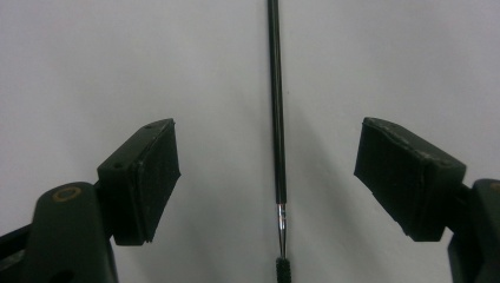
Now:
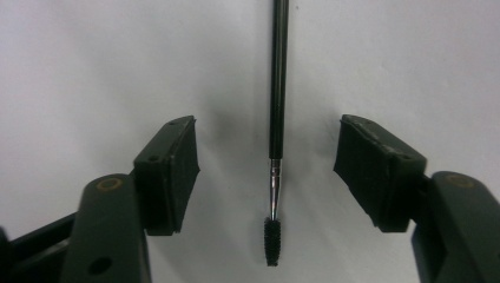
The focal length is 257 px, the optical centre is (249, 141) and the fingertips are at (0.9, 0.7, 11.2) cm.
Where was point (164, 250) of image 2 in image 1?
out of view
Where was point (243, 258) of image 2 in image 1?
out of view
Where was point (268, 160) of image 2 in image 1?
[274, 204]
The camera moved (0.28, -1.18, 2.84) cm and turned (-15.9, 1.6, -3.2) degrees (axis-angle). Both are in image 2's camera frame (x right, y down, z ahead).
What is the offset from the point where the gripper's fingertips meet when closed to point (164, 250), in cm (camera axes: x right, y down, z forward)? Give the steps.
Match in image 1: out of view, so can't triangulate
Depth ≈ 12.9 cm
Right of the camera = (x - centre x) * depth / focal length = (164 - 249) * 12.9 / 257 = -4.3 cm
Down from the camera = (y - centre y) * depth / focal length = (250 - 141) * 12.9 / 257 = 5.5 cm
From the fingertips = (right, down, depth) - fingertips = (-4.3, 5.5, 12.9) - (0.9, 0.7, 11.2) = (-5.2, 4.8, 1.7) cm
Is that point where the fingertips would close? no
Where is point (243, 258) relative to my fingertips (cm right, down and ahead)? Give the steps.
Match in image 1: out of view, so can't triangulate
Depth ≈ 12.7 cm
Right of the camera = (x - centre x) * depth / focal length = (243 - 249) * 12.7 / 257 = -0.3 cm
Down from the camera = (y - centre y) * depth / focal length = (258 - 141) * 12.7 / 257 = 5.8 cm
From the fingertips = (right, down, depth) - fingertips = (-0.3, 5.8, 12.7) - (0.9, 0.7, 11.2) = (-1.2, 5.1, 1.5) cm
Is that point where the fingertips would close? no
